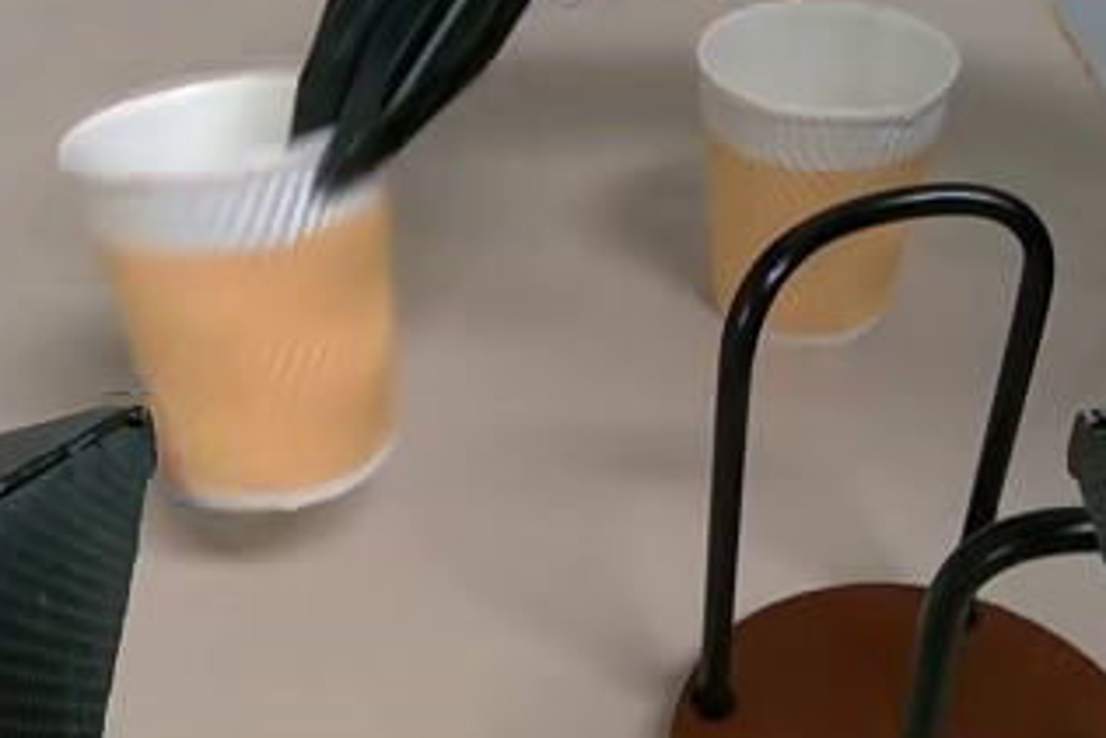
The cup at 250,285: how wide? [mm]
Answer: 63 millimeters
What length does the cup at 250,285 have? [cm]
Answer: 10.8 centimeters
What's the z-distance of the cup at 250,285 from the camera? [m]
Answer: 0.302 meters
